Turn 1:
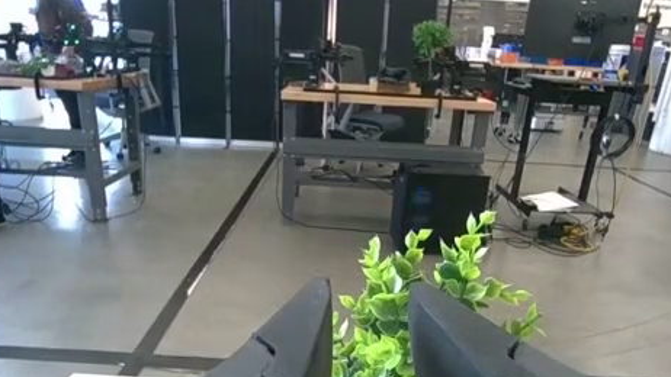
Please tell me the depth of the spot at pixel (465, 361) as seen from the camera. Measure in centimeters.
About 7.1cm.

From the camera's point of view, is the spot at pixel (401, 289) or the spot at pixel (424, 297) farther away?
The spot at pixel (401, 289).

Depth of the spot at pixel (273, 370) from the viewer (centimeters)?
About 6.3cm.

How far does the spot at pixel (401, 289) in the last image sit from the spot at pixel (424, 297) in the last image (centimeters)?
About 19.4cm.

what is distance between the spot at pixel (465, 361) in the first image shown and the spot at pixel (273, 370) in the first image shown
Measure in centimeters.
About 3.0cm.

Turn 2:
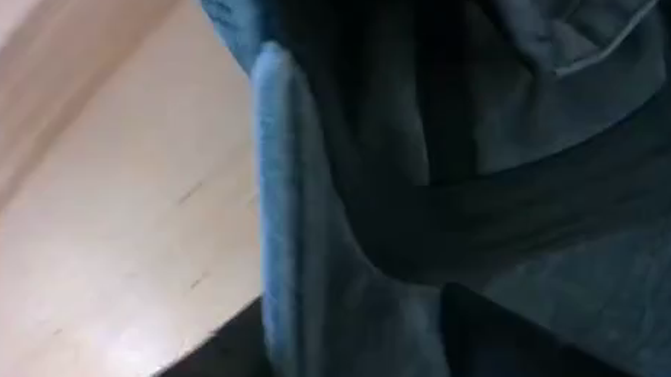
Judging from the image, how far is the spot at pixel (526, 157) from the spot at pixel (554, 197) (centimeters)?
About 1.6cm.

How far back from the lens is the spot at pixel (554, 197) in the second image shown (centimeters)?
About 15.2cm.

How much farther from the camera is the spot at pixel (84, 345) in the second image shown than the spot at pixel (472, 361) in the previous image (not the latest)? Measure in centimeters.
7.6cm.

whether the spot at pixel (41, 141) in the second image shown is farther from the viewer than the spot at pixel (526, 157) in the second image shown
No.

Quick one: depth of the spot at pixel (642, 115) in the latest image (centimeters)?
About 15.8cm.

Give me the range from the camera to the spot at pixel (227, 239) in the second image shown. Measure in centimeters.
About 14.7cm.

